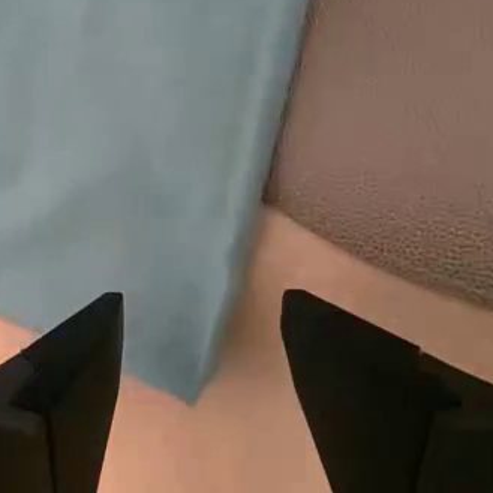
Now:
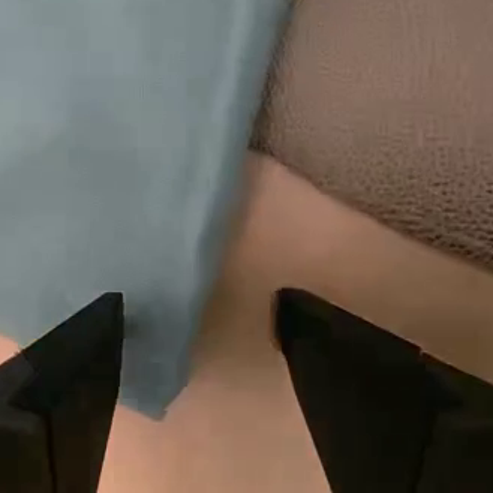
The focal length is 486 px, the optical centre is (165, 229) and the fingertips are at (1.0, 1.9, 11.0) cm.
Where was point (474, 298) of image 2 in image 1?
[461, 325]
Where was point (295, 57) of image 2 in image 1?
[296, 129]
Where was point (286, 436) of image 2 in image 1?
[293, 437]
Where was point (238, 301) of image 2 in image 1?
[255, 319]
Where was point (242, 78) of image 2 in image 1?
[260, 130]
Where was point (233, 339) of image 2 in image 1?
[250, 350]
